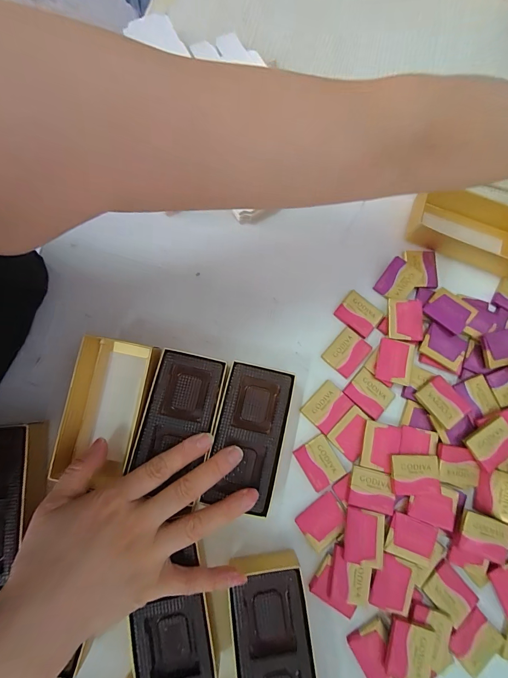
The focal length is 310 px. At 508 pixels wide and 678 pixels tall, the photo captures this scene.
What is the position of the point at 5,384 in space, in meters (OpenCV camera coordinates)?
(-0.218, 0.040, 0.274)

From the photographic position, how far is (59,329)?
290 mm

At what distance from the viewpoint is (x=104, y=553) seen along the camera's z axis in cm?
20.4

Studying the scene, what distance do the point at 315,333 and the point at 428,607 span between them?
9.54 inches

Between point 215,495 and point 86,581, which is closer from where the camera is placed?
point 86,581

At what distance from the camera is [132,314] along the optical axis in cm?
29.7

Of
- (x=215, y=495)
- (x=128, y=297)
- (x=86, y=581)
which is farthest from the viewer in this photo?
(x=128, y=297)

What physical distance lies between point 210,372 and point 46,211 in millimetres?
154

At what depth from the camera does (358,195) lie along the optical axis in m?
0.230

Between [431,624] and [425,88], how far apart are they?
38.5cm

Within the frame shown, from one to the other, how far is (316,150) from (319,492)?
0.262 meters

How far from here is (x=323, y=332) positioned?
0.303 m

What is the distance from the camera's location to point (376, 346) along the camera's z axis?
0.989 feet

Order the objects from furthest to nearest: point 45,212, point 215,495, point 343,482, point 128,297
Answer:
point 128,297
point 343,482
point 215,495
point 45,212

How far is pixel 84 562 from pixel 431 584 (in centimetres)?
27.0

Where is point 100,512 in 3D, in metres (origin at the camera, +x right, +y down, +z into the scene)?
(-0.103, 0.117, 0.211)

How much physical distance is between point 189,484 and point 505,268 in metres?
0.350

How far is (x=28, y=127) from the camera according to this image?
0.131 metres

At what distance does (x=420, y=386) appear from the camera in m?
0.290

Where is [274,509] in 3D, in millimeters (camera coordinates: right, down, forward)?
(18, 146, 269)

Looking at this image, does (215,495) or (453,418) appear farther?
(453,418)

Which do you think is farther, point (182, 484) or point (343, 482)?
point (343, 482)

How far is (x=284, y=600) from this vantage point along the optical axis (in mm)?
237
